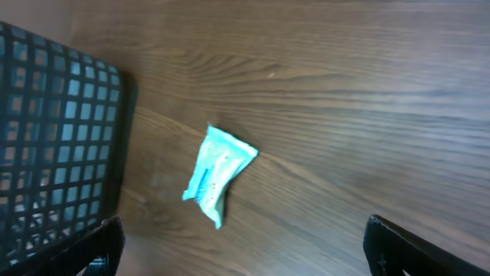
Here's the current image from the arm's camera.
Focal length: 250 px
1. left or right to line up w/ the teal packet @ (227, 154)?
left
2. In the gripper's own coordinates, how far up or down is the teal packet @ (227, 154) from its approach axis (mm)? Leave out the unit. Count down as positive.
89
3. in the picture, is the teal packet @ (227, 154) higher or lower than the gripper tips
higher
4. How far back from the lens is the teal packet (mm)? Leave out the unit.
334
